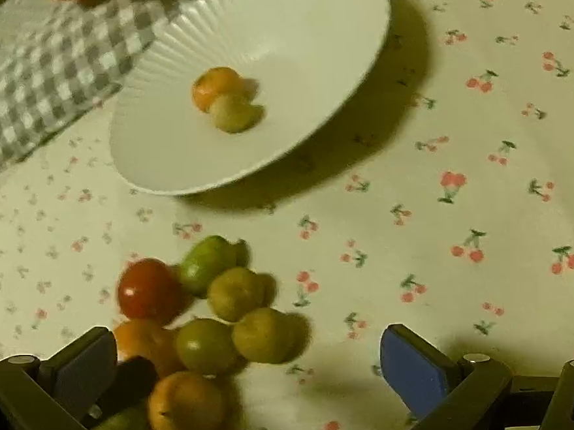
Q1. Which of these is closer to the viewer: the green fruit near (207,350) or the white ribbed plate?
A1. the green fruit

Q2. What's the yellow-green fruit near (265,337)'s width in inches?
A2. I'd estimate 1.1 in.

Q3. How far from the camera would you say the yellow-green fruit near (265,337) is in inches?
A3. 8.3 in.

